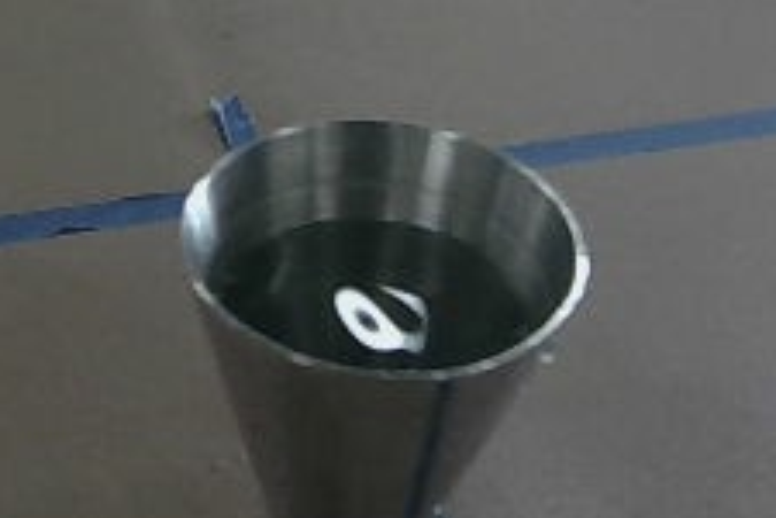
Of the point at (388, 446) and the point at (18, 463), the point at (18, 463) is lower.
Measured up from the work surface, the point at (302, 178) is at 4.4 in.
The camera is 9.2 in above the work surface.
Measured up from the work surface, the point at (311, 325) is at 4.0 in.
